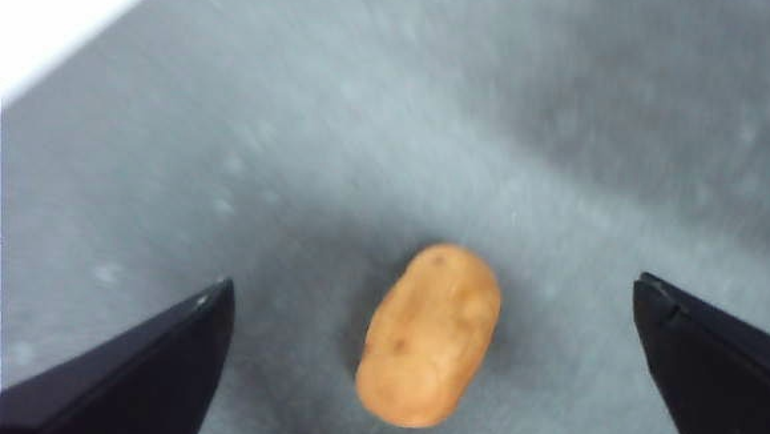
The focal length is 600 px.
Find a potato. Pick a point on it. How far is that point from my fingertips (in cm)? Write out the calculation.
Where the fingertips would meet: pixel (435, 296), depth ≈ 13.3 cm
Potato: pixel (430, 332), depth ≈ 28.8 cm
Forward = object depth - fingertip depth = 28.8 - 13.3 = 15.5 cm
Right of the fingertips ≈ -0.3 cm
Down from the fingertips ≈ 4.9 cm
Total distance = √(forward² + right² + down²) = √(15.5² + (-0.3)² + 4.9²) = 16.3 cm
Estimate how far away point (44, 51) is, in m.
0.472
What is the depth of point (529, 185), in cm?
37.5
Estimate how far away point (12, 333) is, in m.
0.387
